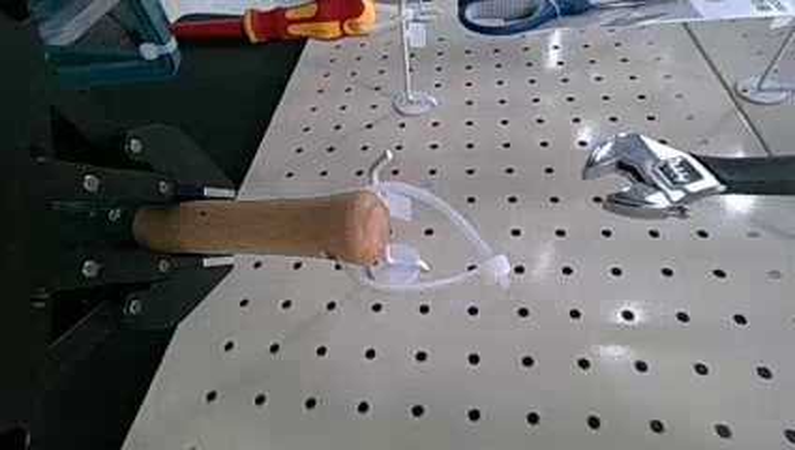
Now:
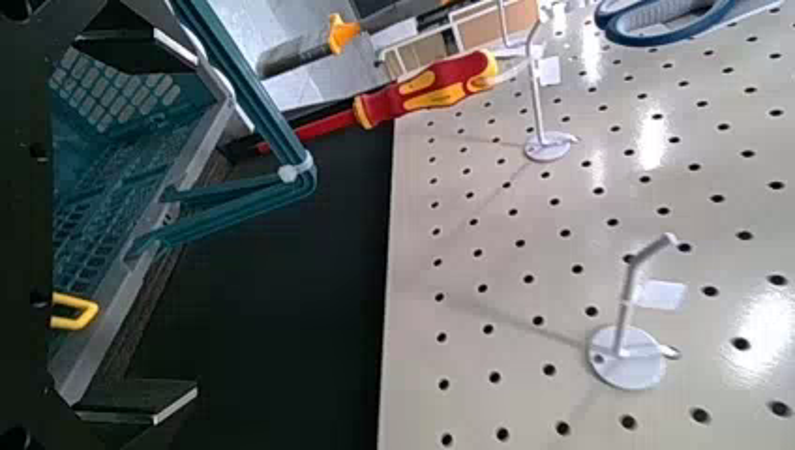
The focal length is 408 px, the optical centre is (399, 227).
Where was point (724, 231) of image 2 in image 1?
[502, 194]
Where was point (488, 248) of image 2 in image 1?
[333, 171]
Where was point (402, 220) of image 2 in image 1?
[275, 135]
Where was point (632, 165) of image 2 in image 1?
[467, 134]
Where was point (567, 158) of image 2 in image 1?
[423, 116]
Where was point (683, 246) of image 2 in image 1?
[470, 199]
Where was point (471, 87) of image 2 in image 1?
[347, 28]
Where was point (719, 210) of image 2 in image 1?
[505, 179]
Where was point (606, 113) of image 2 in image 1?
[469, 89]
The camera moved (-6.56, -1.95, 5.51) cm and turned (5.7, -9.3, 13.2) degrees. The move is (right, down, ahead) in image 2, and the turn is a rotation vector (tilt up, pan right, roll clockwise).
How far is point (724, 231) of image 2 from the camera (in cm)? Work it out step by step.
Match in image 1: (502, 194)
Lens distortion: small
With the camera's turn undone = (502, 194) rotated by (-5.7, 9.3, -13.2) degrees = (568, 202)
Disparity in x = 568 − 724 = -156 px
Pixels from centre = 568 − 399 = 169 px
Depth = (focal length × move right − pixels from centre × move ahead) / disparity = (408 × (-6.56) − 169 × 5.51) / (-156) = (-2676.48 − 931.19) / (-156) = -3607.67 / (-156) = 23.1 cm
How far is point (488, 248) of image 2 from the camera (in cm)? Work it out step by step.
Match in image 1: (333, 171)
Lens distortion: small
With the camera's turn undone = (333, 171) rotated by (-5.7, 9.3, -13.2) degrees = (393, 221)
Disparity in x = 393 − 488 = -95 px
Pixels from centre = 393 − 399 = -6 px
Depth = (focal length × move right − pixels from centre × move ahead) / disparity = (408 × (-6.56) − (-6) × 5.51) / (-95) = (-2676.48 − (-33.06)) / (-95) = -2643.42 / (-95) = 27.8 cm
